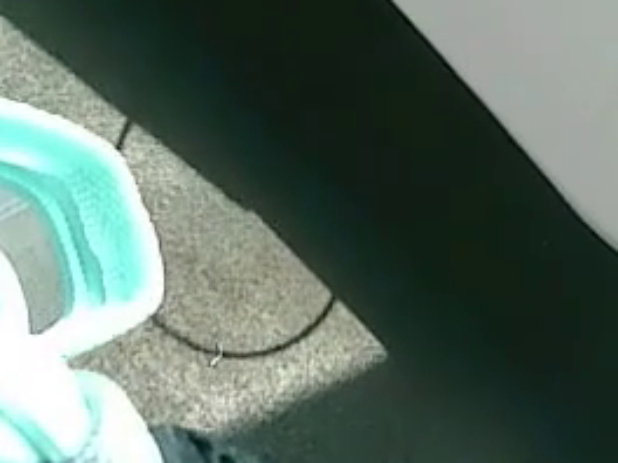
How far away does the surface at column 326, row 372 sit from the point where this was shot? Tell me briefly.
0.388m, roughly.
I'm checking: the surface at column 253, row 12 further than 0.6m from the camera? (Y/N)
N.
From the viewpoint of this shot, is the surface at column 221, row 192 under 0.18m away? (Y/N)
N.
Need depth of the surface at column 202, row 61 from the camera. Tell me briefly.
Roughly 0.404m from the viewpoint.
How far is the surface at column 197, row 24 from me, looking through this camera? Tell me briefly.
It's roughly 0.407m from the lens.
